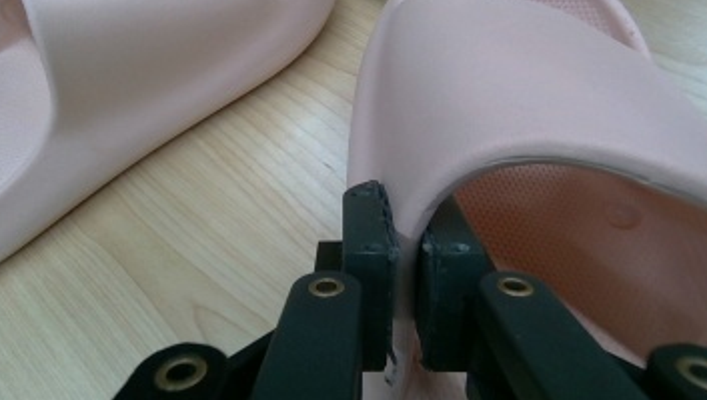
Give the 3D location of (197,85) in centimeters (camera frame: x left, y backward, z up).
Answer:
(7.1, -19.9, 5.3)

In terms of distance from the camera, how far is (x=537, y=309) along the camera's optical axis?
0.065m

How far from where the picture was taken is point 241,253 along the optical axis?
0.603 ft

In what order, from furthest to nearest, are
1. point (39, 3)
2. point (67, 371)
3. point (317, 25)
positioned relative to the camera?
point (317, 25)
point (67, 371)
point (39, 3)

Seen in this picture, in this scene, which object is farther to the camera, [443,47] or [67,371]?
[67,371]

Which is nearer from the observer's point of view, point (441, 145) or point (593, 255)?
point (441, 145)

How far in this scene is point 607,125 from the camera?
83 mm

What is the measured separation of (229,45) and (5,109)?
0.118m

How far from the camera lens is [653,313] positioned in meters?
0.122

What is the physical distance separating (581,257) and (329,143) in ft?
0.368

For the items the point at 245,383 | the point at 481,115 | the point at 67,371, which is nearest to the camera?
the point at 245,383

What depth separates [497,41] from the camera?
11.8 centimetres

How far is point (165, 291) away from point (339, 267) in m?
0.123

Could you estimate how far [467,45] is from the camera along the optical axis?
11.7 centimetres

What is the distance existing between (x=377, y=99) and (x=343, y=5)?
113 millimetres

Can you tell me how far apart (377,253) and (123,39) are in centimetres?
15.5

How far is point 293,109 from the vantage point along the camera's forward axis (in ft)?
0.683

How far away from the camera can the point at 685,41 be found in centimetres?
19.4

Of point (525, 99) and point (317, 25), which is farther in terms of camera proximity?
point (317, 25)

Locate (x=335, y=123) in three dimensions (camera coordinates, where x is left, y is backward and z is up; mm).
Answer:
(8, -202, 36)

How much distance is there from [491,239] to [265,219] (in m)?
0.094

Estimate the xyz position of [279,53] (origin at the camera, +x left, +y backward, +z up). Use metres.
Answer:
(0.035, -0.207, 0.070)

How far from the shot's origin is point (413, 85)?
0.378 ft
